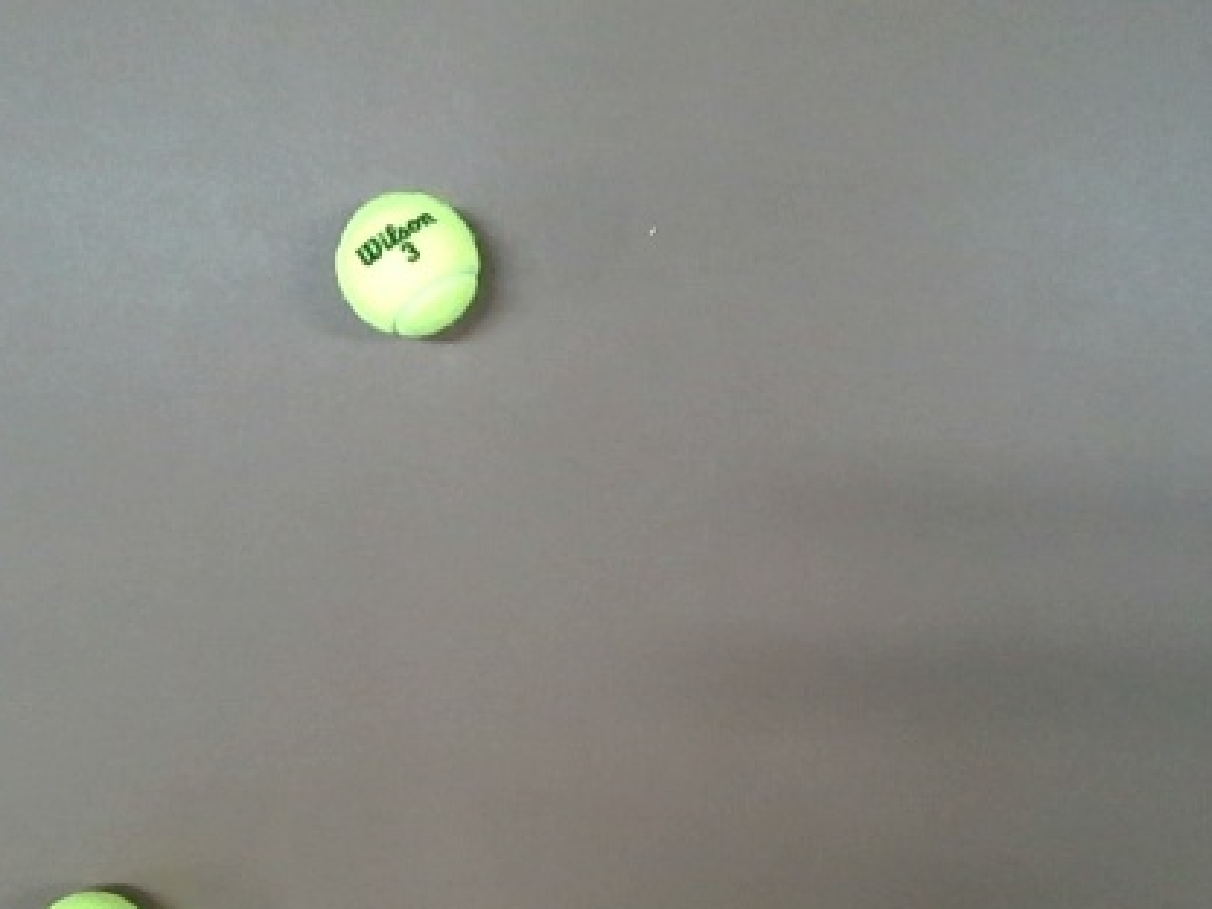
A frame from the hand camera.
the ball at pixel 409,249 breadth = 6.7cm
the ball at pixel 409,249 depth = 52.6cm
